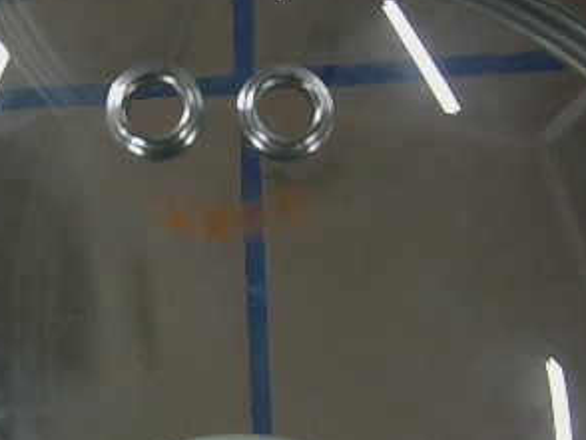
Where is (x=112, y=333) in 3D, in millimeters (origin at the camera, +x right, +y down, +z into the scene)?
(-79, 50, 397)

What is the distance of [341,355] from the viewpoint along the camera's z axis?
45.8 centimetres

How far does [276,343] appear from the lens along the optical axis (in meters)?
0.455

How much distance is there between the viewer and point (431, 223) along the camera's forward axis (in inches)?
16.22

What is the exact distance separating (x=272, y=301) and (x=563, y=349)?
0.432ft

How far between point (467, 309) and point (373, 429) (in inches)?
3.44

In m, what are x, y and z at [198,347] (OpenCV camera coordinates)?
(-0.044, 0.060, 0.431)

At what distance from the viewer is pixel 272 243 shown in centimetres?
42.6

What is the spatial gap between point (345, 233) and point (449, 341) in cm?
7.3

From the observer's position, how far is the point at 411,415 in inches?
18.11

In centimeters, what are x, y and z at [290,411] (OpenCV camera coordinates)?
(-0.2, 9.8, 47.2)

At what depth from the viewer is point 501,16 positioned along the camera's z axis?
212 mm

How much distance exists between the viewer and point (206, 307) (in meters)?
0.431

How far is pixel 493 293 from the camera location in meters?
0.421

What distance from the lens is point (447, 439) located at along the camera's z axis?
459mm
